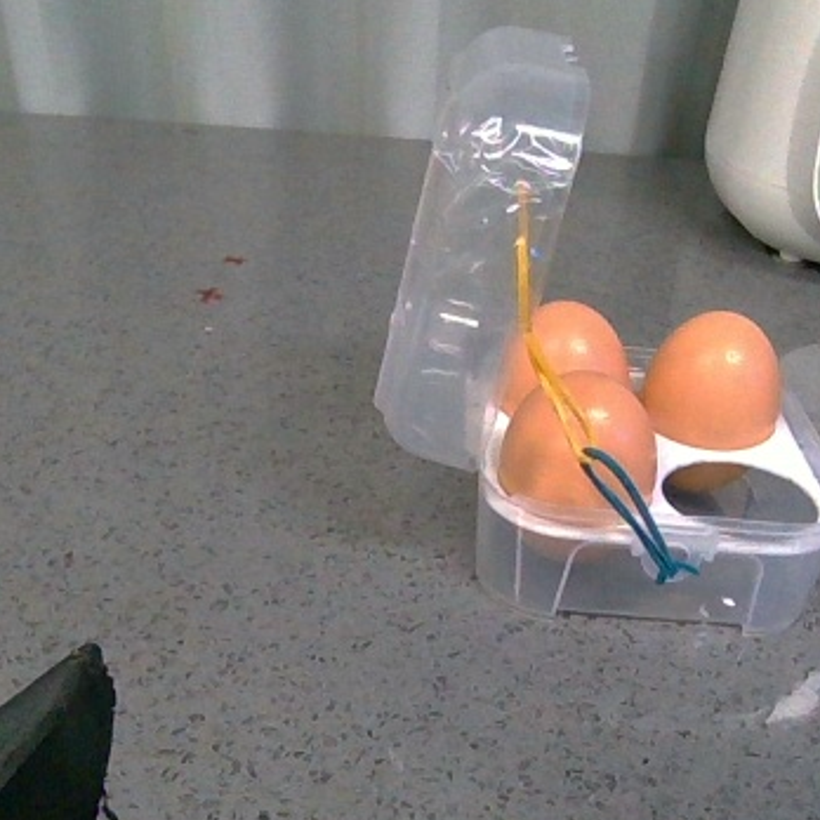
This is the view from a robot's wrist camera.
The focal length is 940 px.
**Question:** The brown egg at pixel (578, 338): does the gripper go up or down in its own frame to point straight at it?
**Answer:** Down.

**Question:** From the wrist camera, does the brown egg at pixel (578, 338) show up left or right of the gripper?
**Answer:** Right.

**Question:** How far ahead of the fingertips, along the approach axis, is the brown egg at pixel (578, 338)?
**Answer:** 18.0 cm.

